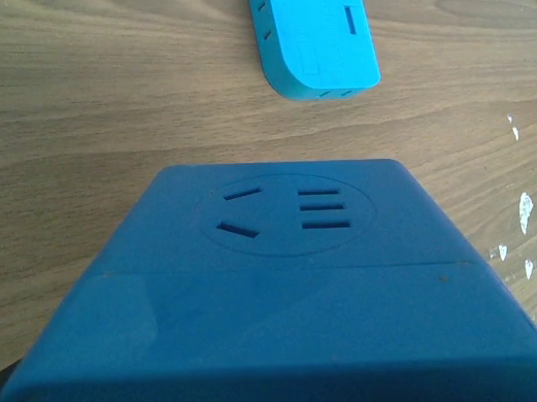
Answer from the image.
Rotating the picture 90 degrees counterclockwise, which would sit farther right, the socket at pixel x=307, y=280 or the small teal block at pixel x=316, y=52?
the socket

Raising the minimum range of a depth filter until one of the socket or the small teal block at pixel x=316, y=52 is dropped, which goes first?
the socket

